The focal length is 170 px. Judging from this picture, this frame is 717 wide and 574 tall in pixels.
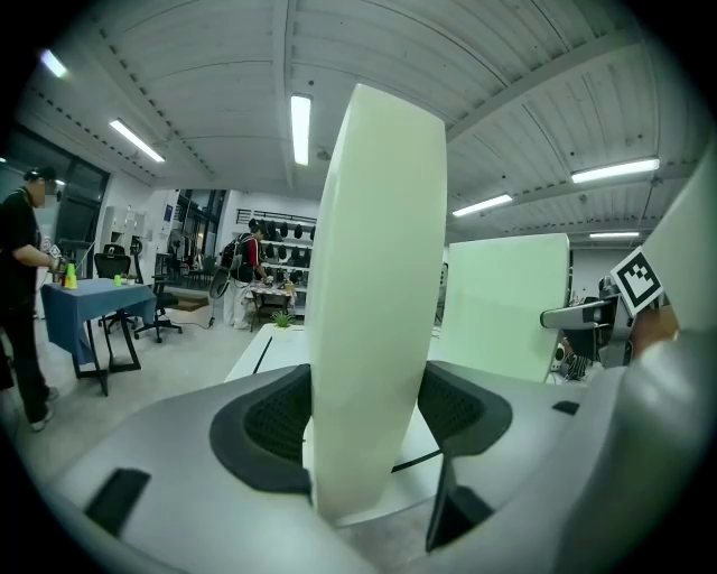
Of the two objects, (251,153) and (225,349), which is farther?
(251,153)

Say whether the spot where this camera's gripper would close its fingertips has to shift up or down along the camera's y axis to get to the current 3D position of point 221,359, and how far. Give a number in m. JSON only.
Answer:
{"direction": "down", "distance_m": 0.733}

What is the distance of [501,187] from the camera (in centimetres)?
228.5

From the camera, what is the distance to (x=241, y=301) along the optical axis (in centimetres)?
205.4

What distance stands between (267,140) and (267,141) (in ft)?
0.085

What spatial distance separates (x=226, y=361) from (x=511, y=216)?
19.060ft

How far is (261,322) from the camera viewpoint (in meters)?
2.546

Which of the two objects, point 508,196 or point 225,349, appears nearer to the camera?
point 225,349

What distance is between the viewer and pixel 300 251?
9.868 feet

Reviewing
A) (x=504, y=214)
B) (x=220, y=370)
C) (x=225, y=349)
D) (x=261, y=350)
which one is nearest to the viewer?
(x=261, y=350)

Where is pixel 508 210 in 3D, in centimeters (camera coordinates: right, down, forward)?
(329.0, -162.0, 289.4)

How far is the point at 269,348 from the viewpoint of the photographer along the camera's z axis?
404 millimetres

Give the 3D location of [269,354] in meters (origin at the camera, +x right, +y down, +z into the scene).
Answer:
(-0.228, 0.181, 0.372)

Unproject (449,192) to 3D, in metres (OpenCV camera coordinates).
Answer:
(1.790, -1.824, 2.943)

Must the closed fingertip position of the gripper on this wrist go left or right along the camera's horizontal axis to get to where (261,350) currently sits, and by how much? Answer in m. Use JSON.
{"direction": "left", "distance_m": 0.265}

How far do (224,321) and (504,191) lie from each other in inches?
209.38

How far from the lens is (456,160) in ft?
6.624

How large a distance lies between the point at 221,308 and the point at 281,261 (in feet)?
5.324

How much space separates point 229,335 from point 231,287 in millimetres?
679

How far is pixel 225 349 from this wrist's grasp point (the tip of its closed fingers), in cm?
221.6

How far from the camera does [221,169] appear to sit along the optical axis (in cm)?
248.8

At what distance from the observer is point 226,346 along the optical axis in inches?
62.68

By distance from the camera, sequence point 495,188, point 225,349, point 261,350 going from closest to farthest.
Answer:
point 261,350 → point 225,349 → point 495,188

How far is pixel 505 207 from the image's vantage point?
2.823m

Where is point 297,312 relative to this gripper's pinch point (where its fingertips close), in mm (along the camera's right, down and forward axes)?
(-1200, 506, 2912)

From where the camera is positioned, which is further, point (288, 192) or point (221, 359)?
point (288, 192)

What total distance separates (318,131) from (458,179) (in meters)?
2.412
